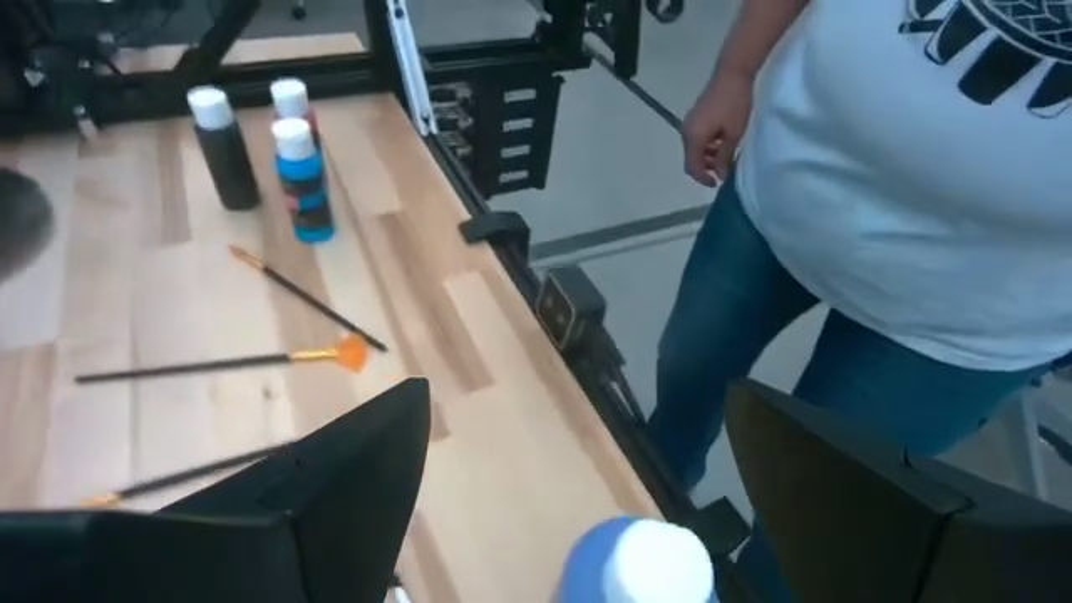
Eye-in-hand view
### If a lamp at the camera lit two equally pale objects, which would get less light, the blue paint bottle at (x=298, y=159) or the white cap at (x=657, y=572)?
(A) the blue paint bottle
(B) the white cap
A

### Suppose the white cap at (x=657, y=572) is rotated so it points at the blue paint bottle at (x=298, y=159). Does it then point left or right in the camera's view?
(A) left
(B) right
A

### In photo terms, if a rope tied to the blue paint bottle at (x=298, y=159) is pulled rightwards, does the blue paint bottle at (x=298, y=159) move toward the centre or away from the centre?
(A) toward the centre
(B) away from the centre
A

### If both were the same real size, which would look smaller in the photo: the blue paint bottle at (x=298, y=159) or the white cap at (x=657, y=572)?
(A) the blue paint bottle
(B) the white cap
A

